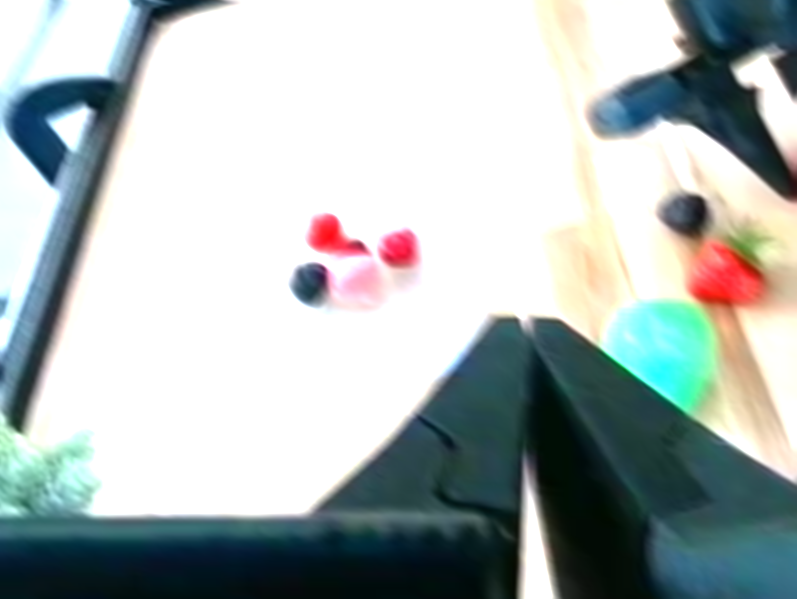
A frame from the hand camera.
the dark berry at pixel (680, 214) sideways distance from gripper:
106 millimeters right
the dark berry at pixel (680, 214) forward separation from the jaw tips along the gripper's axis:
310 millimeters
